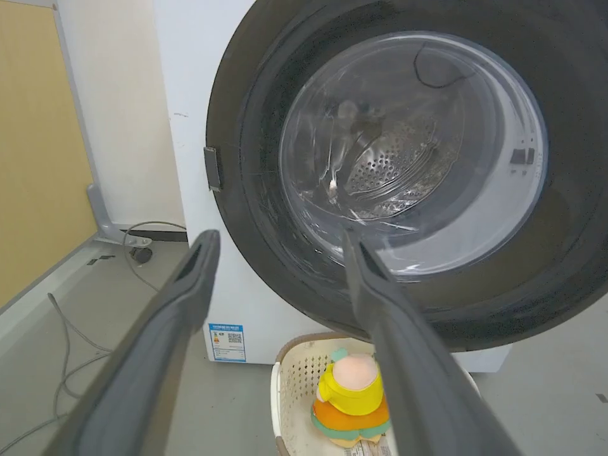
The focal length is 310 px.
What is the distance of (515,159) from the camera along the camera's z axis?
45.0 centimetres

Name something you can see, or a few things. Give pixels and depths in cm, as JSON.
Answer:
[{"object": "steel drum", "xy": [391, 171], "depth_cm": 49.6}]

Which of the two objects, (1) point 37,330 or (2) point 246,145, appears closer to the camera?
(2) point 246,145

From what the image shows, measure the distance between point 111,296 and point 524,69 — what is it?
105.3 cm

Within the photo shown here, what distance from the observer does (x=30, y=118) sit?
743 millimetres

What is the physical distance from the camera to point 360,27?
0.360m

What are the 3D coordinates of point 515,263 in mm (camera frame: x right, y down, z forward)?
(301, 50, 452)

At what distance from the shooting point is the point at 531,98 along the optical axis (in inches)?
15.53

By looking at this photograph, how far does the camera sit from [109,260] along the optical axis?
103.3cm

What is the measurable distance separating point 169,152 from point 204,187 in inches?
24.58

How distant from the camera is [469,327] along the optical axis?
1.450ft

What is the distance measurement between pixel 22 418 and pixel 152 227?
0.669 m

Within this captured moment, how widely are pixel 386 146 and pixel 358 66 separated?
0.414 ft

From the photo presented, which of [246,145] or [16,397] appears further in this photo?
[16,397]

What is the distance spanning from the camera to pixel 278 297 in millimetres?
566

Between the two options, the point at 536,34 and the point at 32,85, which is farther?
the point at 32,85

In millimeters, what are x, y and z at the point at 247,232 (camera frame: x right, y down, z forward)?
(-86, 6, 460)

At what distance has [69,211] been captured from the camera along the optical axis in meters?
0.907
